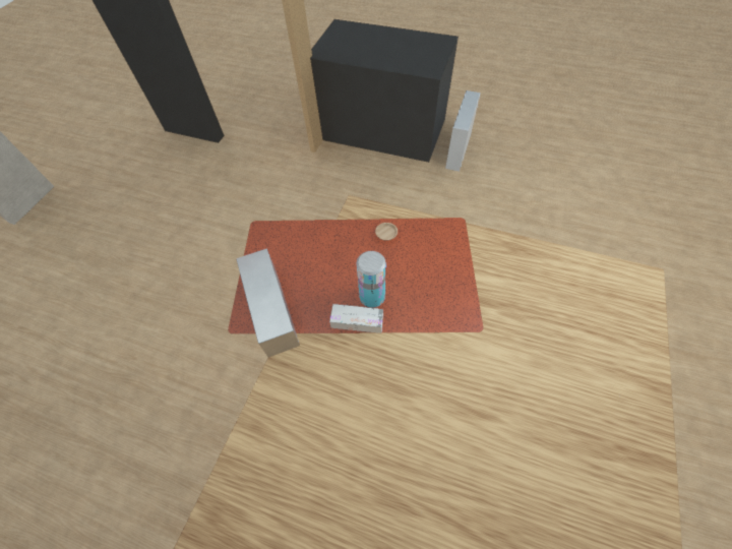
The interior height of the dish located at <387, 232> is 0.6 cm.
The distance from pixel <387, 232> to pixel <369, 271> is 23.7 cm.
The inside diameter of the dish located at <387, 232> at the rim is 4.6 cm.
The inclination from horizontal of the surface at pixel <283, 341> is 90 deg.
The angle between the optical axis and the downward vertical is 32 deg.
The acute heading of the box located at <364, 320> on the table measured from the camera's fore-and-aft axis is 80 deg.
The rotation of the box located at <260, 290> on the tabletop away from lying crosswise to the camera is 68 deg.
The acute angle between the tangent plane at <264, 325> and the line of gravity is 90 deg.
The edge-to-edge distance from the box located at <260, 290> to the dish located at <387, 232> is 24.0 cm.
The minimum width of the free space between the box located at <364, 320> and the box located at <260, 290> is 6.9 cm.
